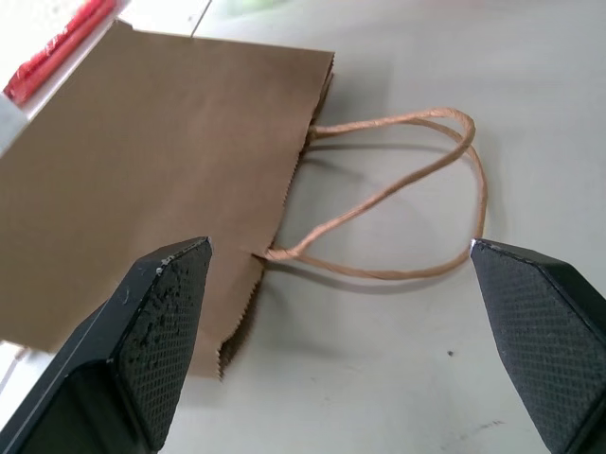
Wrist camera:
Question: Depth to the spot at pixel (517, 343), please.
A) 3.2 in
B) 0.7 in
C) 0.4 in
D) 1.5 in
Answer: A

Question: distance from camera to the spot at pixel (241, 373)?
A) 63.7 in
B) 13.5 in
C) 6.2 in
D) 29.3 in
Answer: C

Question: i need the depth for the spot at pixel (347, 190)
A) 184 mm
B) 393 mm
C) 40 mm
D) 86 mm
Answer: A

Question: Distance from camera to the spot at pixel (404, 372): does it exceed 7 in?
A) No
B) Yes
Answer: A

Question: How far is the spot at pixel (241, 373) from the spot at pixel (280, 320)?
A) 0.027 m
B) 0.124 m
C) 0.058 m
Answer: A

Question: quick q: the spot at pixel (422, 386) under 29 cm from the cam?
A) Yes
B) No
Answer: A

